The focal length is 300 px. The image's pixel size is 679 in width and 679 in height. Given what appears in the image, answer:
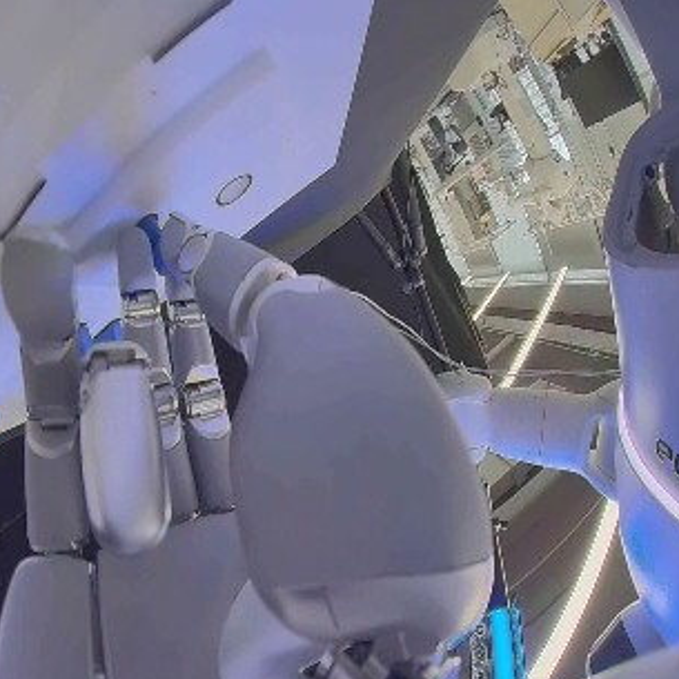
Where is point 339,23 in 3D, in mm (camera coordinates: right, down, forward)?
(7, -95, 91)

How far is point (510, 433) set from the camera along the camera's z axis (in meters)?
0.442

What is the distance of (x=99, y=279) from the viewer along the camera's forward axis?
0.110 meters

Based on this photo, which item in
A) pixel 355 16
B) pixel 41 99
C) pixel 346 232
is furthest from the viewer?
pixel 346 232

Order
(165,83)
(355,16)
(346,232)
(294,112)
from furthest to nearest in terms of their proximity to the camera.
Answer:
1. (346,232)
2. (294,112)
3. (355,16)
4. (165,83)

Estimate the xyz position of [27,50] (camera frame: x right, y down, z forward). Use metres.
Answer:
(-0.040, -0.034, 0.018)

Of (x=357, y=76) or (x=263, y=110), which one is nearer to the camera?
(x=263, y=110)

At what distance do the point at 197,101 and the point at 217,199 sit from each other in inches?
2.68

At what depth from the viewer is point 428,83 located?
0.219m

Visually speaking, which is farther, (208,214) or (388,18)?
(208,214)

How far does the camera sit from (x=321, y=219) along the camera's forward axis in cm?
43.5

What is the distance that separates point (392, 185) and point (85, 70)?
2.446 feet

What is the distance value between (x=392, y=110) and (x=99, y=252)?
0.746 feet

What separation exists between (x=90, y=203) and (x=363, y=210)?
2.236 feet

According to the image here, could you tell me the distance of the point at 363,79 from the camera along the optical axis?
144 millimetres

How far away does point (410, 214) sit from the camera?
67.2 cm

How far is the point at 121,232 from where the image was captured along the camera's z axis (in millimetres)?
97

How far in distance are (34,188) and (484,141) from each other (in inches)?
152.40

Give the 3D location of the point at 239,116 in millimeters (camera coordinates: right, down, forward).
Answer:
(-35, -69, 98)

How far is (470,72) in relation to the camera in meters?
1.922

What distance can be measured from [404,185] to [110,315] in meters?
0.631

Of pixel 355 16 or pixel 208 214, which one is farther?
pixel 208 214

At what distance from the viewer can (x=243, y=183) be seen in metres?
0.146
